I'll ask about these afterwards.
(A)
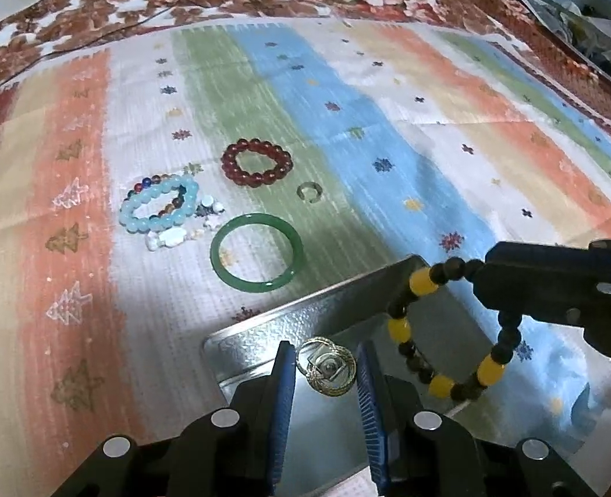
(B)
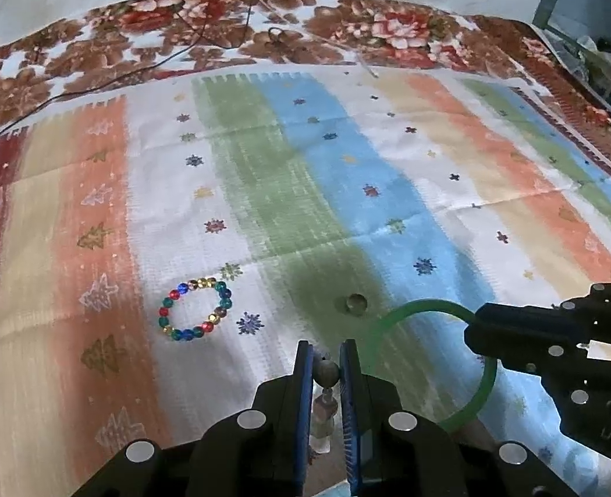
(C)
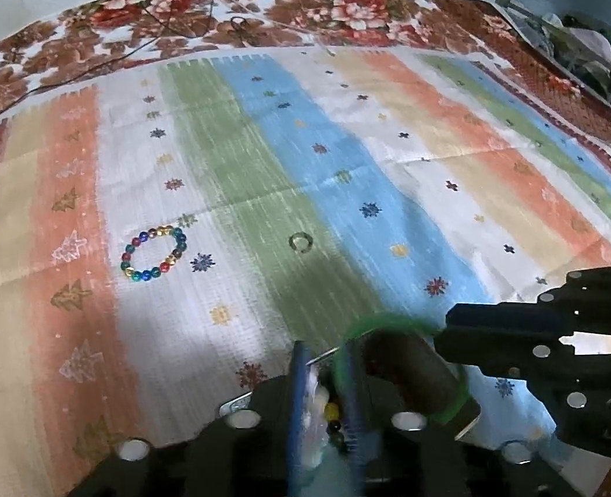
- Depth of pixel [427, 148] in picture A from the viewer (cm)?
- About 40.1 centimeters
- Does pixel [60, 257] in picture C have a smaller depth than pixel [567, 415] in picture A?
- No
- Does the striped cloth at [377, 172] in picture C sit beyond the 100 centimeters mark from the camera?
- No
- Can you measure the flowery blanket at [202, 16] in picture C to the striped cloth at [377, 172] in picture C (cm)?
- About 68.0 centimeters
